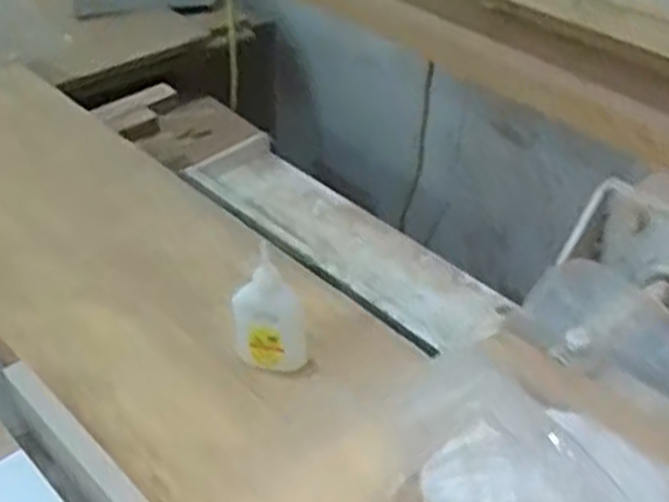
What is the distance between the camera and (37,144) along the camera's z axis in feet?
3.55

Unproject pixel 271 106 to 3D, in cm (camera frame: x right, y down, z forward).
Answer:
(-9.2, -20.9, 132.6)

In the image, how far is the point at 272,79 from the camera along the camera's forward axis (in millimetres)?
1303

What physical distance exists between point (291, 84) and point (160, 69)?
273 millimetres

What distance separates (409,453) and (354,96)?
2.753 ft

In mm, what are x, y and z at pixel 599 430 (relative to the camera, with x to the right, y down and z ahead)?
(150, 102, 521)

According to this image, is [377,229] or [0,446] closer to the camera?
[0,446]

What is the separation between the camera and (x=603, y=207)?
682 millimetres

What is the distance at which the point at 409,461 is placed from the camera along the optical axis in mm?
498

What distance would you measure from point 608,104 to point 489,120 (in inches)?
7.51

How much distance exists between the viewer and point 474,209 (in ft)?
4.00

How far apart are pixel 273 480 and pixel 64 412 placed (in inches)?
5.79

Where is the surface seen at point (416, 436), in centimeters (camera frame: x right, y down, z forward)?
(4.7, 10.6, 51.5)

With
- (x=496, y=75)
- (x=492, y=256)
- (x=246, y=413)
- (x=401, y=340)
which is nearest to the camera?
(x=246, y=413)

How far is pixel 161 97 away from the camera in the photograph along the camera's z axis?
3.308 feet

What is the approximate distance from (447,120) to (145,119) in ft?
1.19

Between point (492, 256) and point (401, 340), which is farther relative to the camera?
point (492, 256)

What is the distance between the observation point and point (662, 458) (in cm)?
51.4

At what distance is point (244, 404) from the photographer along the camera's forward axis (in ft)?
1.79

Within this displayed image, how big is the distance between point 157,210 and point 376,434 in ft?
1.13

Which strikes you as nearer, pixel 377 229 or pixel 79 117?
pixel 377 229

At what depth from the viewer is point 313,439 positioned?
524 mm

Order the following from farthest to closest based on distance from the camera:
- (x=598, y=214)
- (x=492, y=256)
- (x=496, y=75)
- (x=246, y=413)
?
(x=492, y=256) → (x=496, y=75) → (x=598, y=214) → (x=246, y=413)
